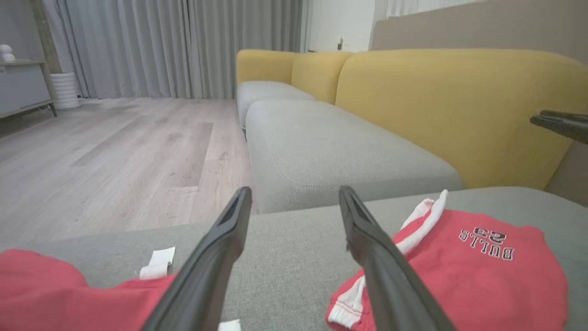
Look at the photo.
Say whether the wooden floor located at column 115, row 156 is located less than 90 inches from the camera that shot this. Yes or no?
Yes
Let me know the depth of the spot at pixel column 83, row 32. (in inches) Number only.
100.7
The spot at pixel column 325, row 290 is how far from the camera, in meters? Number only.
0.223
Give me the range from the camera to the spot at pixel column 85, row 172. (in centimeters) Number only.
114.3
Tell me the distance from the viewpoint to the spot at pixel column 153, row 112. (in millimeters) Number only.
2351
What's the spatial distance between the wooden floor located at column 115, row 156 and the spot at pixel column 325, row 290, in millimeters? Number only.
1598
